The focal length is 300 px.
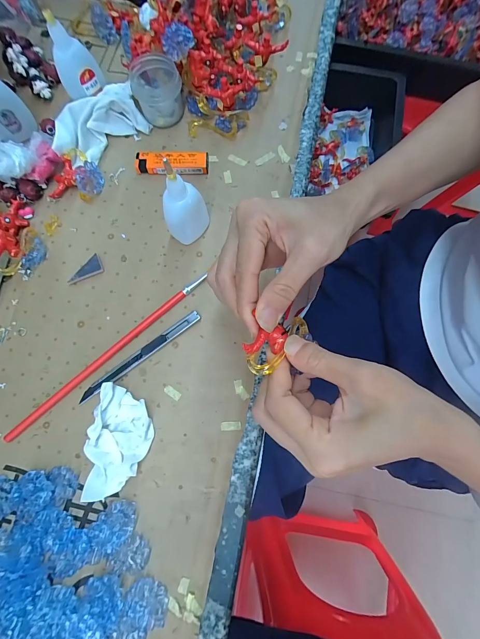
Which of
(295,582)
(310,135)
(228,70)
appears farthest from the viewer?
(295,582)

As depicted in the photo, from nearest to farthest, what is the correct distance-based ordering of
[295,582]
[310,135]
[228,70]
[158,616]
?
[158,616] → [228,70] → [310,135] → [295,582]

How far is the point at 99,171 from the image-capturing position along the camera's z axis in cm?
34.2

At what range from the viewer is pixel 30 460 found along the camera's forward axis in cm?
28.0

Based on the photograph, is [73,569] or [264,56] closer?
[73,569]

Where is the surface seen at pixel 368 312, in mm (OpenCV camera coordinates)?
(174, -9, 407)

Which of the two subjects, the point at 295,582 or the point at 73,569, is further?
the point at 295,582

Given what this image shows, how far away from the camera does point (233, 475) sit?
28.4 cm

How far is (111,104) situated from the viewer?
0.340 m

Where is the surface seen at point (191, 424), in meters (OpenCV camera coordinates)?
(-0.047, 0.100, 0.287)

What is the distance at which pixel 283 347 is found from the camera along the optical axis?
0.659ft

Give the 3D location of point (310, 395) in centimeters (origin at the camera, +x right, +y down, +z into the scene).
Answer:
(5.0, 5.5, 21.7)

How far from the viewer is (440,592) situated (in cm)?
160.1

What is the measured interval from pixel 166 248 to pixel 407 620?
2.450 feet

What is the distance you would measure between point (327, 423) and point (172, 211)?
8.69 inches

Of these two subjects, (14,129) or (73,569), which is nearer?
(73,569)

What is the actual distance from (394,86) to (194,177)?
0.544m

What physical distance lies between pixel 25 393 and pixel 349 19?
35.88 inches

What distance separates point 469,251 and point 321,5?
0.409 m

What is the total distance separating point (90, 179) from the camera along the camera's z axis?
33.2cm

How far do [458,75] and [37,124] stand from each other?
0.779 meters

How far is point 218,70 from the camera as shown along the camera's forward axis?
1.073 ft

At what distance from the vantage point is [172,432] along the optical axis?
0.284 m
